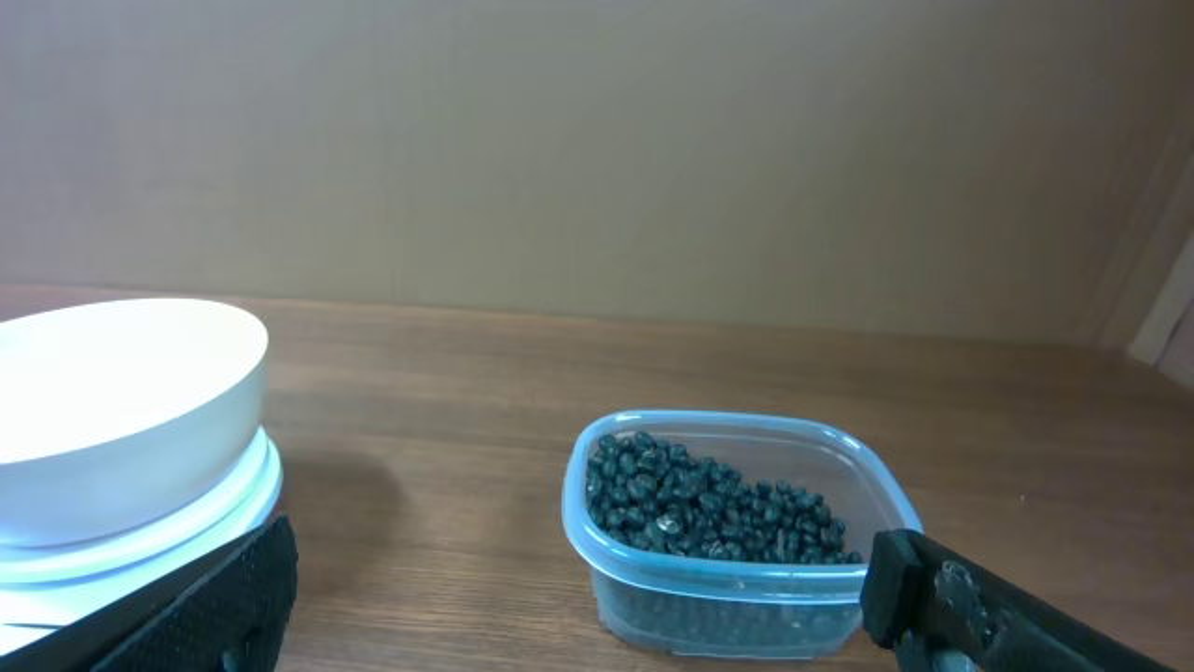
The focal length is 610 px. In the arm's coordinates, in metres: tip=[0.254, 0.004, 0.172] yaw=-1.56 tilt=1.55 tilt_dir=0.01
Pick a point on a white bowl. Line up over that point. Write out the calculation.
White bowl: at (131, 374)
Where the gripper would land: below the image
Gap right in the image: about -0.279 m
Gap up in the image: about 0.248 m
Image right, in the arm's axes = (cos(yaw), sin(yaw)) = (cos(-1.56), sin(-1.56)) = (0.011, -1.000)
Image up, in the arm's axes = (-sin(yaw), cos(yaw)) = (1.000, 0.011)
Move = gap right * image right + gap up * image up = -0.279 * (0.011, -1.000) + 0.248 * (1.000, 0.011) = (0.245, 0.282) m
New position = tip + move = (0.254, 0.004) + (0.245, 0.282) = (0.499, 0.286) m
Length of the move = sqrt(0.245^2 + 0.282^2) = 0.374 m
Lined up before the move (within 0.02 m)? 0.374 >= 0.02, so no
